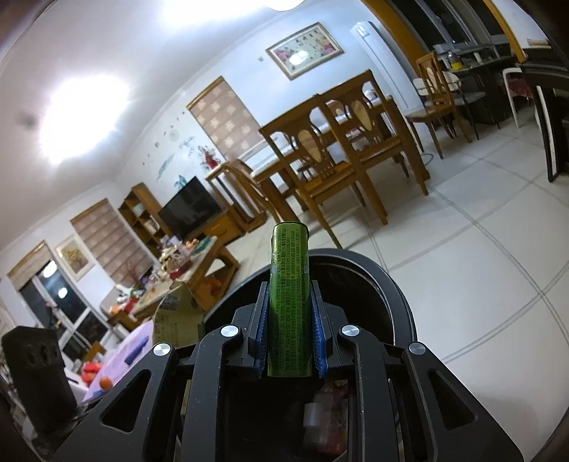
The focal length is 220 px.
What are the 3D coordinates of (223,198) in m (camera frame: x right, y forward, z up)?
(-0.998, 3.444, 0.644)

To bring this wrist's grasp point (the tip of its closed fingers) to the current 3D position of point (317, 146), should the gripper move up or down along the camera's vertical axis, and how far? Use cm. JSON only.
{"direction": "up", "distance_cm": 64.2}

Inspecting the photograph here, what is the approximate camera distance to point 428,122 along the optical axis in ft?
5.601

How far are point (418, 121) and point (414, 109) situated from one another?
0.910 m

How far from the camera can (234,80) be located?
2904mm

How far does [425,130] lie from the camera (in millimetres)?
2416

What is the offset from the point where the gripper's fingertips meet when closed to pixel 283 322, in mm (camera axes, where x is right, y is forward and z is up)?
(-2, -28, -4)

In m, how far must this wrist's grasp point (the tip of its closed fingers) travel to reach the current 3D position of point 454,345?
0.915

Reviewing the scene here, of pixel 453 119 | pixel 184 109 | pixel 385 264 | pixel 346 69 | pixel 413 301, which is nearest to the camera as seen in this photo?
pixel 413 301

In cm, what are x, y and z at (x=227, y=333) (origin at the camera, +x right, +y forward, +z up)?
(-2.2, 7.6, -3.6)

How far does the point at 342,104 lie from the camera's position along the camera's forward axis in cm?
127.5

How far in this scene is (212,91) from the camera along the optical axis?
3016mm

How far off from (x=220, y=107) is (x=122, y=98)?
1.705 meters

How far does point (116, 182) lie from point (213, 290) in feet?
14.010

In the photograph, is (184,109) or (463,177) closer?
(463,177)

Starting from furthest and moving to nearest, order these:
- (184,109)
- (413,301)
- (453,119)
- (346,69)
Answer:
1. (184,109)
2. (346,69)
3. (453,119)
4. (413,301)

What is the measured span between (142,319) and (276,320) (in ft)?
9.914

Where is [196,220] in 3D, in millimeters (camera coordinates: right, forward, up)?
(-1613, 3784, 321)

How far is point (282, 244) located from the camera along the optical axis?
12.8 cm

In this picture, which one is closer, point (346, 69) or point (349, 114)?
point (349, 114)

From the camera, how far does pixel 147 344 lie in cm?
37.3

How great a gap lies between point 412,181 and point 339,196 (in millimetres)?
927

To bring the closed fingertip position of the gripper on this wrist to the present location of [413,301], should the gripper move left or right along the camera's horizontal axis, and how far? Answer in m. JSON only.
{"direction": "right", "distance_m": 0.632}

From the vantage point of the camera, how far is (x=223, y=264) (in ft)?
8.892

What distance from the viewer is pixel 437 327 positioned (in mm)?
731

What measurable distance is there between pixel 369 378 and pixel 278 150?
1.426 metres

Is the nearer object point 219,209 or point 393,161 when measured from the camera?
point 393,161
